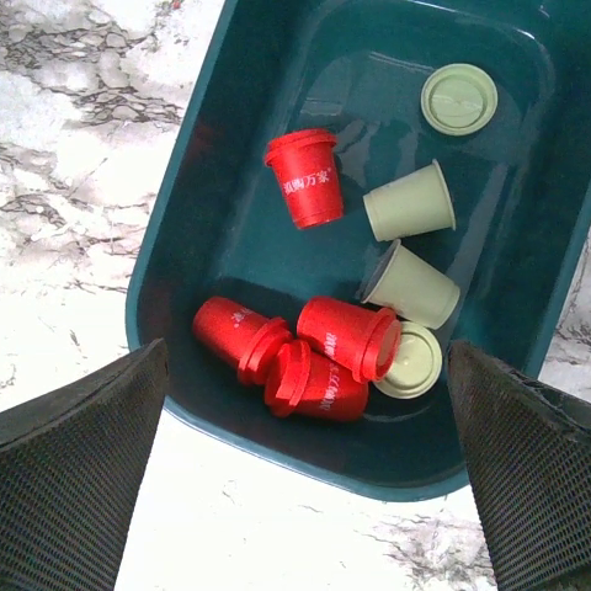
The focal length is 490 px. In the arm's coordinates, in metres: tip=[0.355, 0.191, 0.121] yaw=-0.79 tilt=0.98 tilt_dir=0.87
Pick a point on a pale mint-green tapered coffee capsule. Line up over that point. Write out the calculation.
Pale mint-green tapered coffee capsule: at (411, 206)
Where the gripper would land: (324, 353)
Gap right in the image ≈ 0.041 m
Gap up in the image ≈ 0.067 m
Image right, in the arm's axes = (cos(yaw), sin(yaw)) = (cos(-0.79), sin(-0.79)) = (0.704, -0.710)
Image up, in the arm's axes = (-sin(yaw), cos(yaw)) = (0.710, 0.704)
Move = gap right × image right + gap up × image up = 0.041 × (0.704, -0.710) + 0.067 × (0.710, 0.704) = (0.076, 0.018) m
Target = tip + move = (0.355, 0.191) + (0.076, 0.018) = (0.431, 0.209) m
Distance to move = √(0.076² + 0.018²) = 0.078 m
Lined up before moving (within 0.02 m)? 0.078 ≥ 0.02, so no
